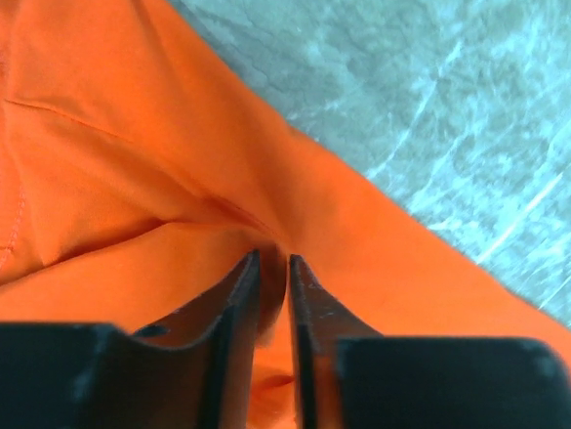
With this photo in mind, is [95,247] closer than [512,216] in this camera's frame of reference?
Yes

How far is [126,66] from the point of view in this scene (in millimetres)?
137

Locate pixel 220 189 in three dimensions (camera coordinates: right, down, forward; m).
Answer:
(-0.029, -0.011, 0.169)

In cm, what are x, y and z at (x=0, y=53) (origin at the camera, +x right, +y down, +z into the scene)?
(-9.5, -5.4, 12.7)

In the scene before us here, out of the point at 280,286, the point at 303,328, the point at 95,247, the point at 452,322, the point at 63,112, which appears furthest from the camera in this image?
the point at 452,322

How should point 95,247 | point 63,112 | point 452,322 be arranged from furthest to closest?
point 452,322 → point 95,247 → point 63,112

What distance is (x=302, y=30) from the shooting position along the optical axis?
15.9 cm

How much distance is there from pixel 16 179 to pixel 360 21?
0.510ft

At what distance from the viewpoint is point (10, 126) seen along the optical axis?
132 mm

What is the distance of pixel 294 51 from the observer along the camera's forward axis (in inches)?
6.37

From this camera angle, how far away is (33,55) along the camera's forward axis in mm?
126

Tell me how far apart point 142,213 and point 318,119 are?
89mm

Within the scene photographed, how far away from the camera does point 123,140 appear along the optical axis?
0.487ft

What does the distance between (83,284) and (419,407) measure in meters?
0.165

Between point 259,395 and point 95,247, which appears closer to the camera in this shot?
point 95,247

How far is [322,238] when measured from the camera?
8.13 inches

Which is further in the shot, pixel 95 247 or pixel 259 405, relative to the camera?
pixel 259 405

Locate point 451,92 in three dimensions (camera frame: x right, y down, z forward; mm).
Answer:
(85, -63, 194)

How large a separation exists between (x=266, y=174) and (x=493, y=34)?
131 millimetres

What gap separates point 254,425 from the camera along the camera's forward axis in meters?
0.227

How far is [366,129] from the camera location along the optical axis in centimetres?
19.0

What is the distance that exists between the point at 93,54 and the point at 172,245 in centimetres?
8.0
